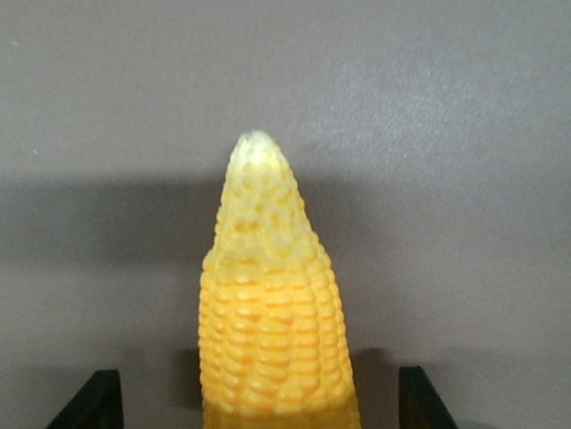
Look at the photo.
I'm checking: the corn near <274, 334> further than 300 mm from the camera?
no

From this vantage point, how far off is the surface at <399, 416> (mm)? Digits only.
147

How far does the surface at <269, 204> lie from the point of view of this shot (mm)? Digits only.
133

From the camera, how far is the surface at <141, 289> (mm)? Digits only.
156

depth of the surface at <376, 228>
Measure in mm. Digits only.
151

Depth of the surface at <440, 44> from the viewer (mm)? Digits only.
145

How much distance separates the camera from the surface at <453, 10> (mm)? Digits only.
143

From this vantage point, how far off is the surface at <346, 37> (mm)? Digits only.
145

